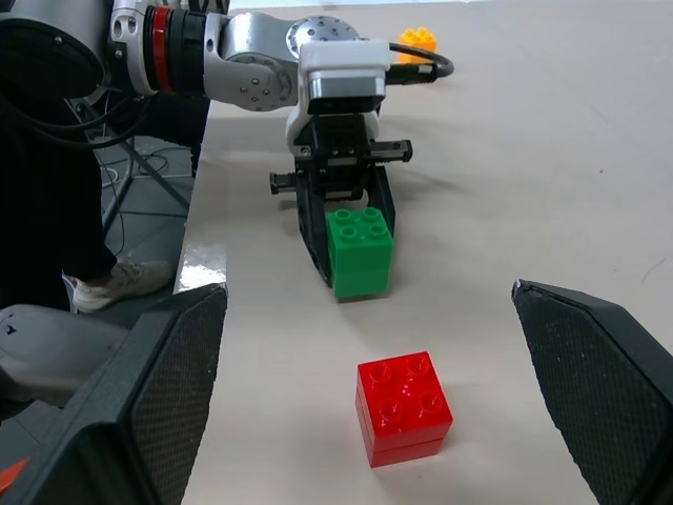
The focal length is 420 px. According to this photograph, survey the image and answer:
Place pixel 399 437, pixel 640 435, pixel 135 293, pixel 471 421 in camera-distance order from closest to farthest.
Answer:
1. pixel 640 435
2. pixel 399 437
3. pixel 471 421
4. pixel 135 293

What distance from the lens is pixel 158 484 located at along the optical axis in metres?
0.06

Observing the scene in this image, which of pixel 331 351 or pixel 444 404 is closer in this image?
pixel 444 404

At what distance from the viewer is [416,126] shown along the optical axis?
37.8 cm

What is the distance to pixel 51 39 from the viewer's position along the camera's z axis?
235 mm

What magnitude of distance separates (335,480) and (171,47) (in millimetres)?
269

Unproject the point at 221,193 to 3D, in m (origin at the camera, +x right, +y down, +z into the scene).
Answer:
(-0.086, -0.045, 0.311)

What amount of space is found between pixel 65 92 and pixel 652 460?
0.33m

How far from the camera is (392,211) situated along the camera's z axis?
26.1 centimetres

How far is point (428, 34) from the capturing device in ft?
1.42

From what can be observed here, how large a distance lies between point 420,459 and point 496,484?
0.03 m

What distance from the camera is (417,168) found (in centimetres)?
33.0

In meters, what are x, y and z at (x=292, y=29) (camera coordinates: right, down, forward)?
(-0.030, -0.154, 0.285)

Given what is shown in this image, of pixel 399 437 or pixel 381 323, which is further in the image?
pixel 381 323

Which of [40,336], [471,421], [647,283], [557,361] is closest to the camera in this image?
[557,361]

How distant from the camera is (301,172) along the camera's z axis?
10.42 inches

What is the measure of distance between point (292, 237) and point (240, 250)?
36mm

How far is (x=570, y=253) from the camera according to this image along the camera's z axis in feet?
0.87

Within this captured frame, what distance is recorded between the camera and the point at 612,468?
0.07 m

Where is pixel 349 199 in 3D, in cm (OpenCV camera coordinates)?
(0.9, -3.7, 28.7)

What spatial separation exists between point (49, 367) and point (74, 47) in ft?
0.88

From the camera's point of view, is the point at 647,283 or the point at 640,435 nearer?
the point at 640,435

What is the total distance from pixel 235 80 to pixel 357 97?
4.52 inches
